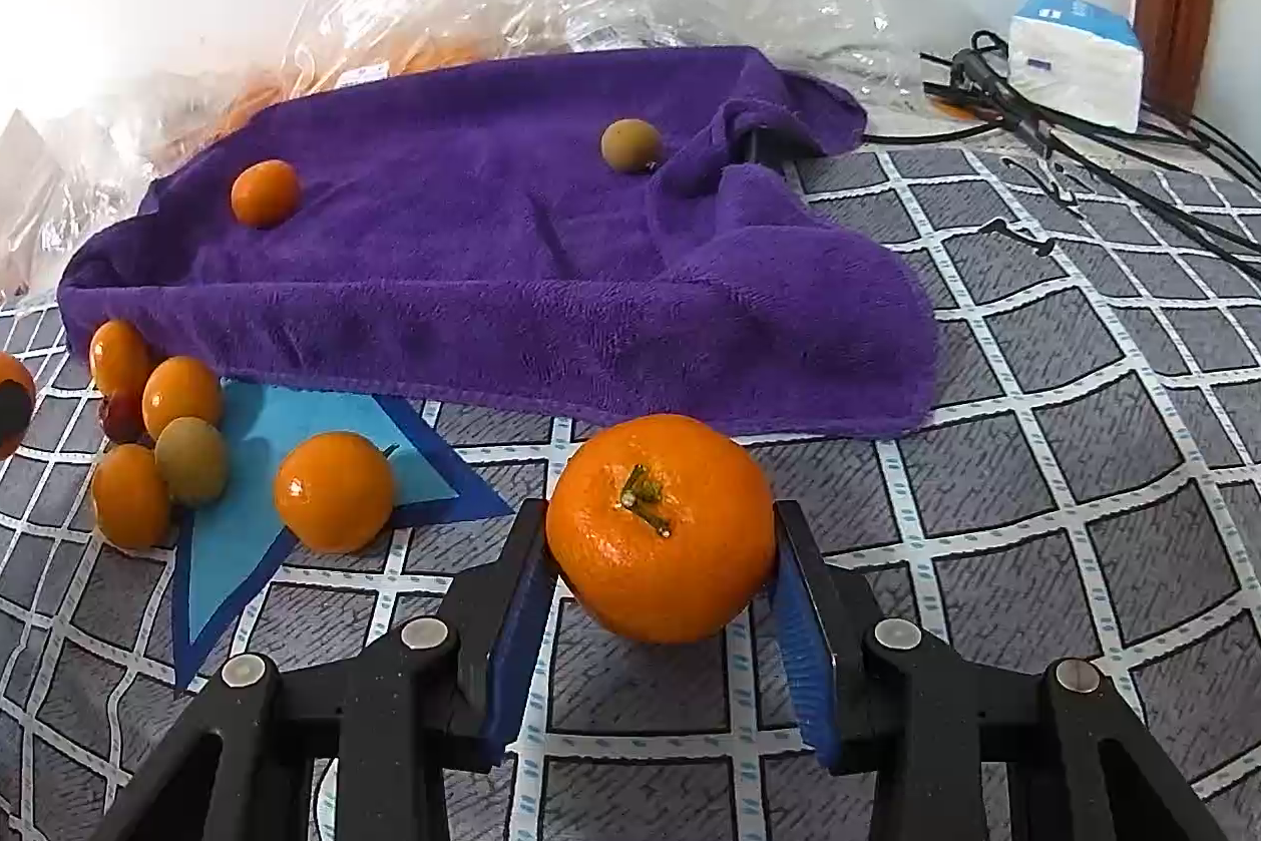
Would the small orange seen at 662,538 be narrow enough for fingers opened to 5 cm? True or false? True
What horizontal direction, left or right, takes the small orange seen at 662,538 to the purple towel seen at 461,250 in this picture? Left
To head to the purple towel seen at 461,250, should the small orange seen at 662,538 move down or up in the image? Up
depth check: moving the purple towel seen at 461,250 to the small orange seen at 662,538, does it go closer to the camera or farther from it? Closer
